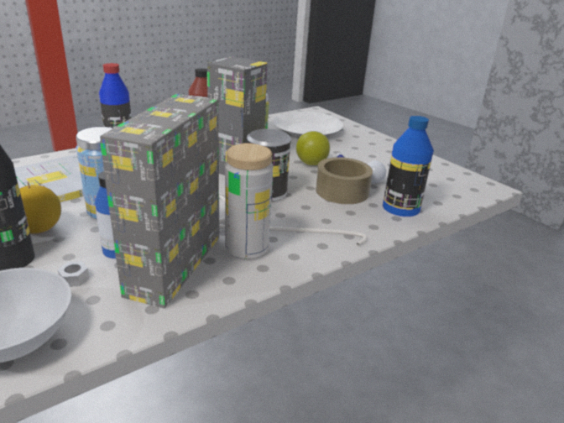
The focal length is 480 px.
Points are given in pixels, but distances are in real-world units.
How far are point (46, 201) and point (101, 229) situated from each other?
105mm

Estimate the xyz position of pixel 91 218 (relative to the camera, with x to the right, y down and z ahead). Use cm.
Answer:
(-30.2, 1.1, 75.5)

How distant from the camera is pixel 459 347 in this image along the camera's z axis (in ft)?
4.667

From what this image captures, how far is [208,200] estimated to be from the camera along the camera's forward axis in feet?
2.147

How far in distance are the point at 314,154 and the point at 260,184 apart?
0.342 metres

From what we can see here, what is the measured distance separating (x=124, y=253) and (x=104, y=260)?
122mm

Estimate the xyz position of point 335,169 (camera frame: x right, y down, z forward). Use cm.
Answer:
(10.0, -7.8, 90.5)

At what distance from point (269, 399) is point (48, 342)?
2.634ft

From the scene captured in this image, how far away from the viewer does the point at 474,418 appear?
1.208m

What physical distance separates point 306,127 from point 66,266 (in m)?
0.712

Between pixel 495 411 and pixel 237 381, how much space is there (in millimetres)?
658

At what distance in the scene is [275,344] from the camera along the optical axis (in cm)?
138.5

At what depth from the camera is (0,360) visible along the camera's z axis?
467 mm

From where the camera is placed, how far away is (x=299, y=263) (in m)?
0.680

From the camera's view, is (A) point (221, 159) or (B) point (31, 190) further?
(A) point (221, 159)

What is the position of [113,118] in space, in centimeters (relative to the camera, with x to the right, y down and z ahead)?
(-33.3, -18.3, 94.4)

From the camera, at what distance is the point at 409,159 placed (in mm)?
769

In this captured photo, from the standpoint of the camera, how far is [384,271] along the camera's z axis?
5.679 feet

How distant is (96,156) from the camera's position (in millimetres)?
694
